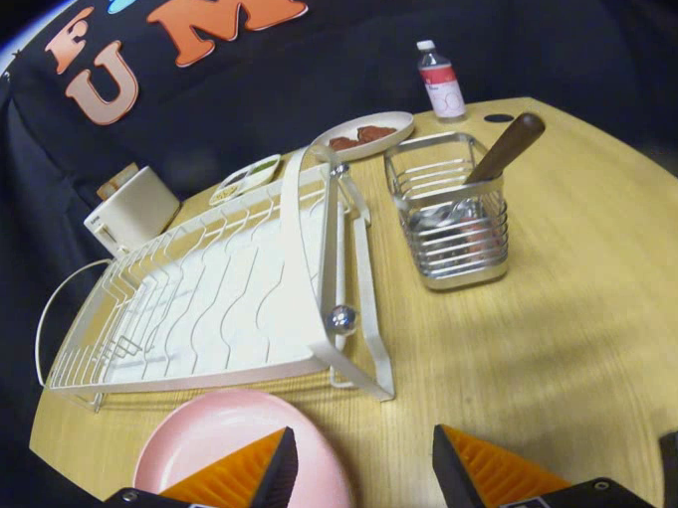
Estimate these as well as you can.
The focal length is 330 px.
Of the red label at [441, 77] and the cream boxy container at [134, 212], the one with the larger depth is the cream boxy container.
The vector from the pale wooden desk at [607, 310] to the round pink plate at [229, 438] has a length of twenty-nine centimetres.
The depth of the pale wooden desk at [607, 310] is sixteen centimetres.
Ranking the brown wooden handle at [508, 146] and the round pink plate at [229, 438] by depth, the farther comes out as the round pink plate.
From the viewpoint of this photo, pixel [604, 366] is fourteen centimetres away.
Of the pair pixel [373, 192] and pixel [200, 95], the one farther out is pixel [200, 95].
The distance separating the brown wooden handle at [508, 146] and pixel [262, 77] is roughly seventy-one centimetres.
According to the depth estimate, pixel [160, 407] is twenty-five centimetres from the camera.
